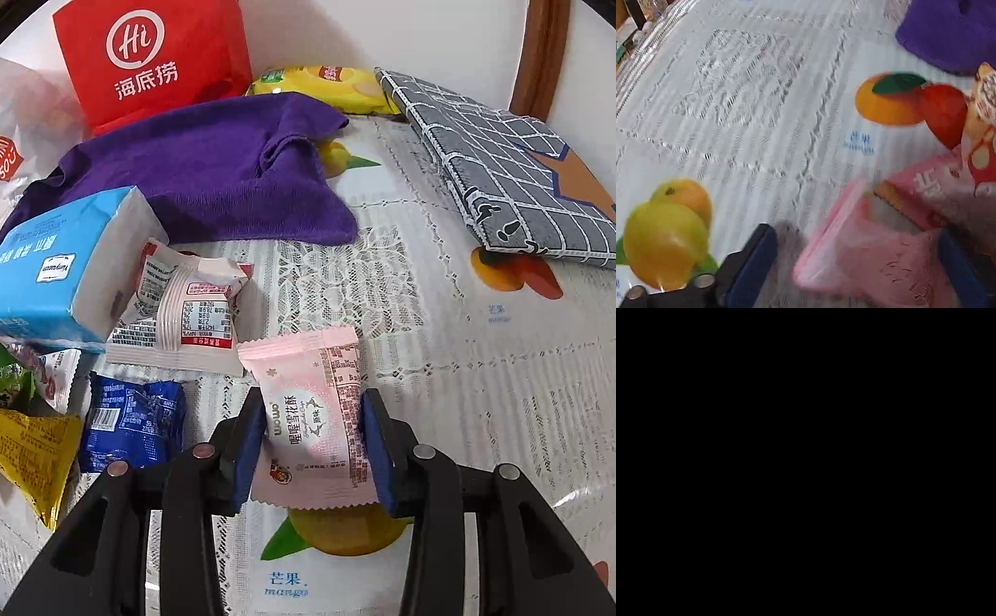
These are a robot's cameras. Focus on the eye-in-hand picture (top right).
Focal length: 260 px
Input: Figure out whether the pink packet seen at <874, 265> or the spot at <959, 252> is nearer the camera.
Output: spot at <959, 252>
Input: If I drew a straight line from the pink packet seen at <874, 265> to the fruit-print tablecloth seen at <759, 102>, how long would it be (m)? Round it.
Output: 0.11
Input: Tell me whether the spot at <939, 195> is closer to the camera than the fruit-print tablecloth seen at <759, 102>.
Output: Yep.
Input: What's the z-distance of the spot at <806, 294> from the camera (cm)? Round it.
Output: 11
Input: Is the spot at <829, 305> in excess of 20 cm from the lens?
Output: Nope.
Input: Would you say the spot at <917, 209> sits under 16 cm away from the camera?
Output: Yep.
